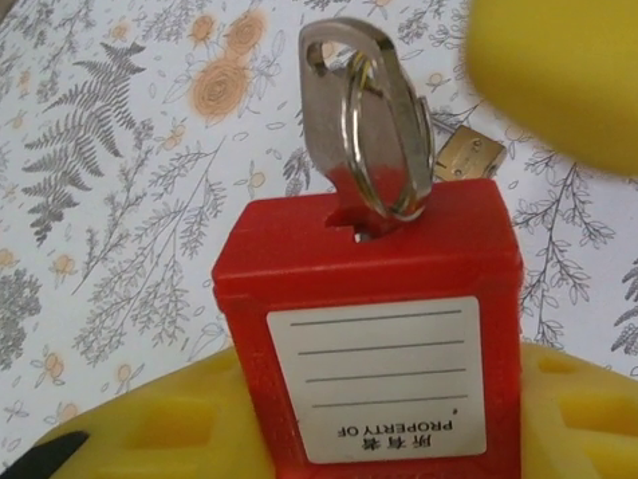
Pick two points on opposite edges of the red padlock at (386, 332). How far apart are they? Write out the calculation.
Real size ≈ 3.6 cm
Edges: (232, 332), (519, 332)
Apparent size = 519 − 232 = 287 px
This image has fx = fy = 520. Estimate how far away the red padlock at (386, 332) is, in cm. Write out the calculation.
Distance = focal length × real size / apparent size = 520 × 3.6 / 287 = 6.5 cm
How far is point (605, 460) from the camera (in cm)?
5.8
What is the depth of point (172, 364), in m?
0.29
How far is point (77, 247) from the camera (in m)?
0.34
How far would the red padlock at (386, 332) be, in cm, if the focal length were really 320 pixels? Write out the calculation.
Distance = focal length × real size / apparent size = 320 × 3.6 / 287 = 4.0 cm
